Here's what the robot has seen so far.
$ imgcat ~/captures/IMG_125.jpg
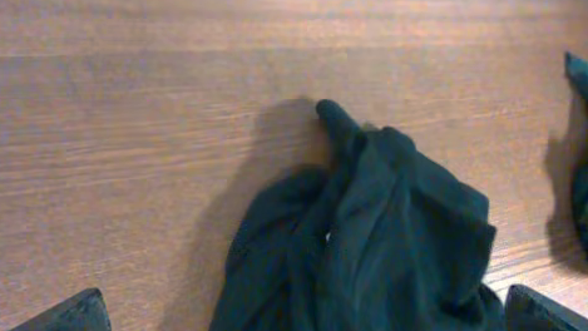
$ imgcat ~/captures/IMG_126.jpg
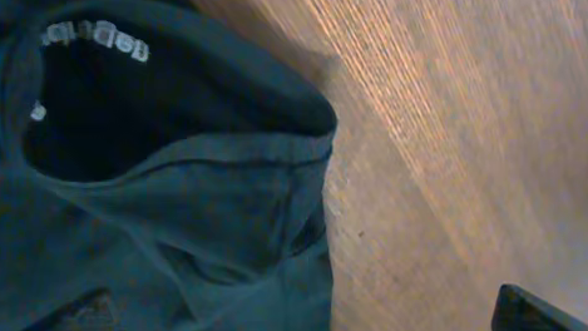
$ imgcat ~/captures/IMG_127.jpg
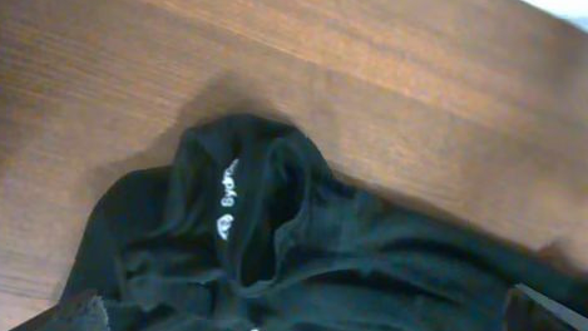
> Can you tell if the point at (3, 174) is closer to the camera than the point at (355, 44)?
Yes
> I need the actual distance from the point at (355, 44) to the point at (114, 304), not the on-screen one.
About 31.4 cm
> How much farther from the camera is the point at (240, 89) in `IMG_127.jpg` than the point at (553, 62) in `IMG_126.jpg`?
14.5 cm
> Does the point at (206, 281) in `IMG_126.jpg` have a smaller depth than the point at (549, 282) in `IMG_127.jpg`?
Yes
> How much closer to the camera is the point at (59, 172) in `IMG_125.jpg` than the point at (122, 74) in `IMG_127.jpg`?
7.1 cm
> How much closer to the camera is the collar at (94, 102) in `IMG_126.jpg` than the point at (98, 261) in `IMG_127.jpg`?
16.8 cm
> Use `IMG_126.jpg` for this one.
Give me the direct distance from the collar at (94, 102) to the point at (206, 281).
About 9.0 cm
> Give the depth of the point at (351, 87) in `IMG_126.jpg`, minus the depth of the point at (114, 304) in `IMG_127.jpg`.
-11.1 cm
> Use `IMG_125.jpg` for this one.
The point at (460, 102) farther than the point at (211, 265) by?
About 15.8 cm
